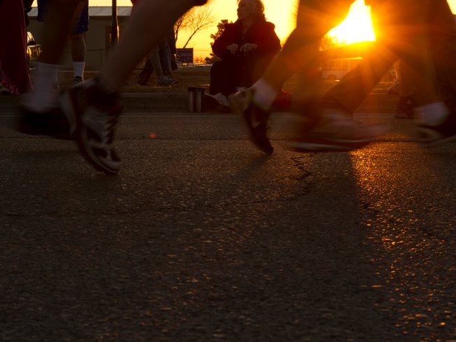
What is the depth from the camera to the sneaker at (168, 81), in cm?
1237.5
